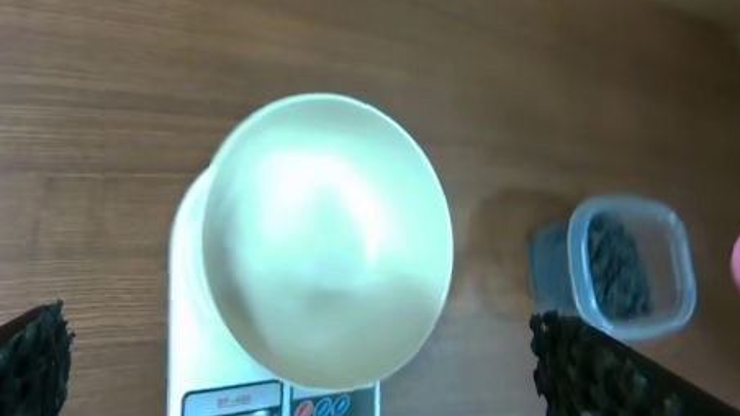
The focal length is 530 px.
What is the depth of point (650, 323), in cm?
46.7
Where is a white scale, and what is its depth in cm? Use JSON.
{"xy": [233, 405], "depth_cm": 33.4}
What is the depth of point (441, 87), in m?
0.504
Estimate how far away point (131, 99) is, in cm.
36.7
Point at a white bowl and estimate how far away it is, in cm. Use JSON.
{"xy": [326, 230], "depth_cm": 37.6}
